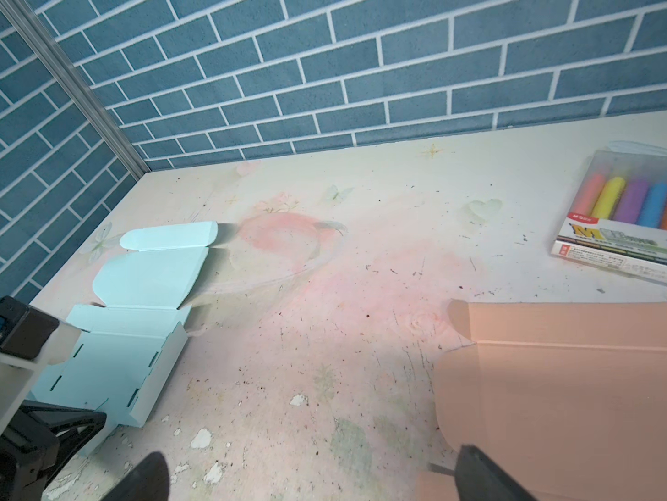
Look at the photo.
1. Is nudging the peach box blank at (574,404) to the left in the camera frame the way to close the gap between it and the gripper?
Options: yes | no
yes
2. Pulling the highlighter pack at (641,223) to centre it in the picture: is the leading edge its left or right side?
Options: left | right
left
